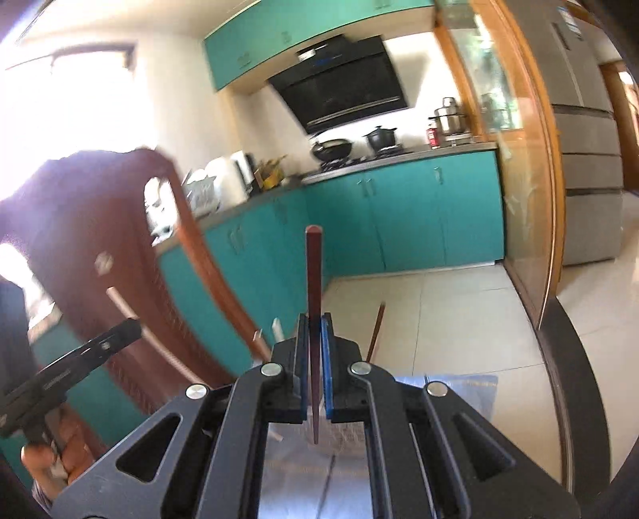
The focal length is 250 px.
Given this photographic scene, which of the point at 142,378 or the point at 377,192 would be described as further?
the point at 377,192

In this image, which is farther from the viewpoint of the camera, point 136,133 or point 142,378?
point 136,133

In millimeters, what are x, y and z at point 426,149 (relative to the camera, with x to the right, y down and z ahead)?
(682, -681, 1303)

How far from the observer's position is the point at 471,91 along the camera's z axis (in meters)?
1.142

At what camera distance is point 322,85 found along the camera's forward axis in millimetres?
1493

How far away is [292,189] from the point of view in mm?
1520

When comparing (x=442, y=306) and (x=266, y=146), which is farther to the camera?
(x=266, y=146)

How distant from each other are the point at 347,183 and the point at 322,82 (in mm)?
833

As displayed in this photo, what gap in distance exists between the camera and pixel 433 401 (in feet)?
0.193

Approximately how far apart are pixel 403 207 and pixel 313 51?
4.456 feet

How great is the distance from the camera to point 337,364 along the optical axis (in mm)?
84

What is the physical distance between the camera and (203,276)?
42.5cm

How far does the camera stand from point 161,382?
0.950ft

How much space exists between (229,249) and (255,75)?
1.584 m

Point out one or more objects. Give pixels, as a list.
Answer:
- dark reddish-brown chopstick (314, 280)

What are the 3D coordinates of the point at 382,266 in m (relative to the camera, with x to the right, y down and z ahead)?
(0.465, 0.051, 1.681)

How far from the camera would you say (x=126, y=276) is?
0.292m

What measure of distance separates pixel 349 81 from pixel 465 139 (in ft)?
3.133
